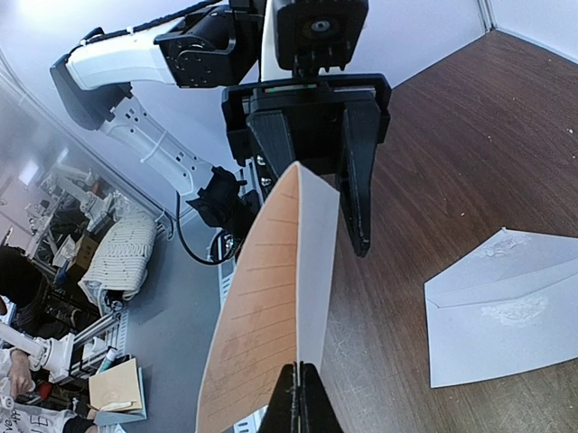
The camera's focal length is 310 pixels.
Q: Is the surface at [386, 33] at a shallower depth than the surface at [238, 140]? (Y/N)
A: N
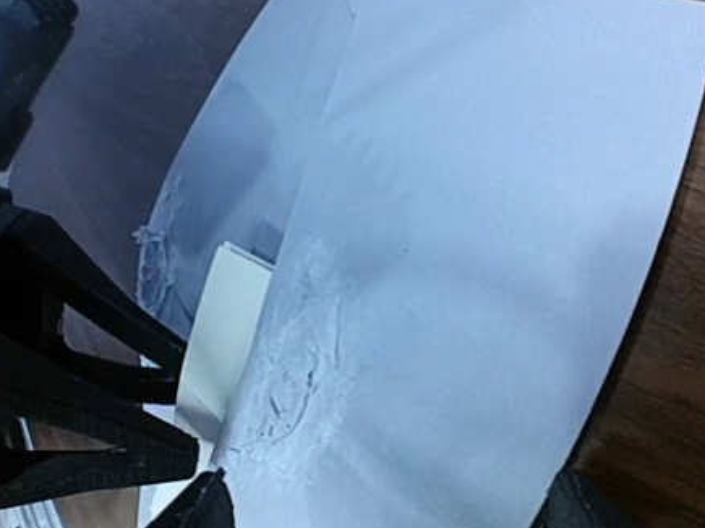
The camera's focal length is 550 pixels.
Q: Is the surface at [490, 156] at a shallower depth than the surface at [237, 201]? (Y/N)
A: Y
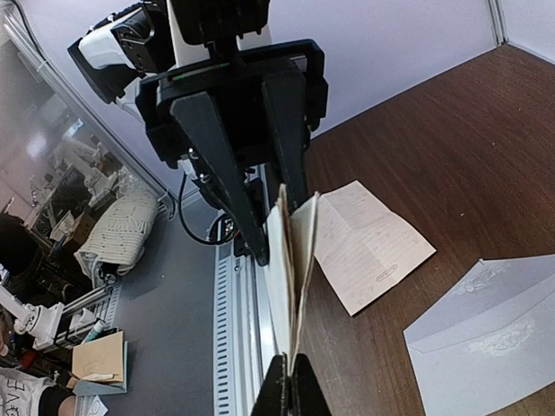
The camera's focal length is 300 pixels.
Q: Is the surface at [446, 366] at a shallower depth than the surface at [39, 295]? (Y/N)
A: Y
